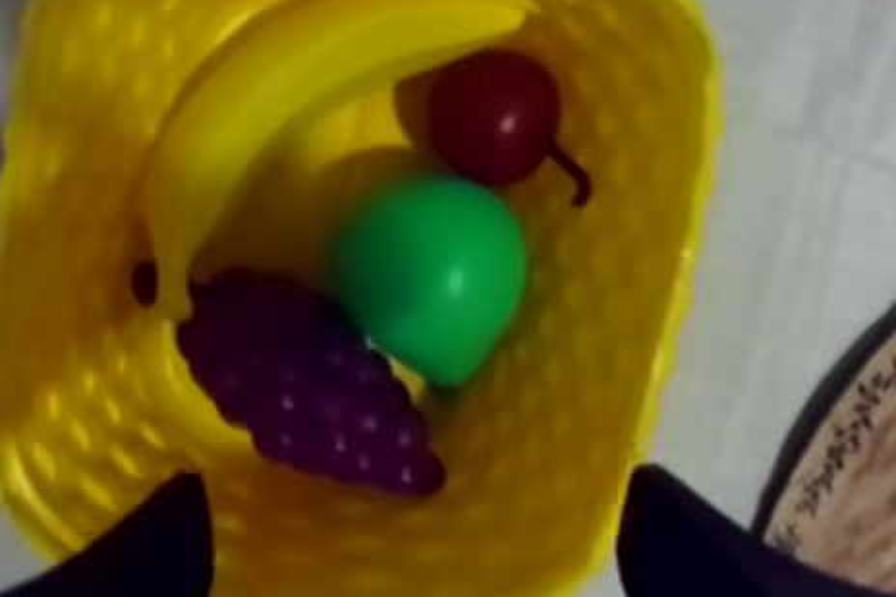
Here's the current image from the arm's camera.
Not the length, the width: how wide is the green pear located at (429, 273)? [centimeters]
Looks like 6.6cm.
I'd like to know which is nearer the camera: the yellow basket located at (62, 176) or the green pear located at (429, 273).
The yellow basket, by the look of it.
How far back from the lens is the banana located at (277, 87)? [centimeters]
About 23.9cm from the camera.
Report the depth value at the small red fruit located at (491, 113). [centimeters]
24.6cm, roughly.
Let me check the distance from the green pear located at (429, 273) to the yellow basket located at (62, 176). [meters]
I get 0.117m.
